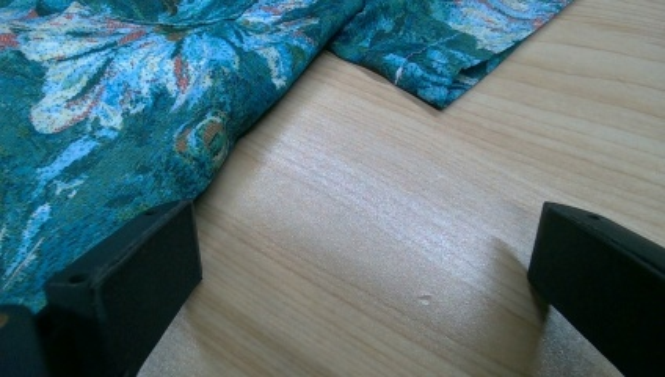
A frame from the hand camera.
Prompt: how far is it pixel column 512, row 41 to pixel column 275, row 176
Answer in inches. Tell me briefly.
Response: Around 4.2 in, point to point.

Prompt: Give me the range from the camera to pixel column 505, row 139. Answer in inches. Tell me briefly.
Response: Roughly 4.6 in from the viewpoint.

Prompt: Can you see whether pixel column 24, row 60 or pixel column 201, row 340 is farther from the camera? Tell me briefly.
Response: pixel column 24, row 60

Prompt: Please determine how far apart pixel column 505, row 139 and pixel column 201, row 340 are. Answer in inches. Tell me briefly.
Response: About 4.4 in apart.

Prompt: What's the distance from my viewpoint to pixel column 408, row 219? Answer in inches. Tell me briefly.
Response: Estimated at 4.0 in.

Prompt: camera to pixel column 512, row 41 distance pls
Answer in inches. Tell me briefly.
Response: The camera is 5.3 in from pixel column 512, row 41.

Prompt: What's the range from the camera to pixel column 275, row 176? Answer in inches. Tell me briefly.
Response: I'd say 4.3 in.

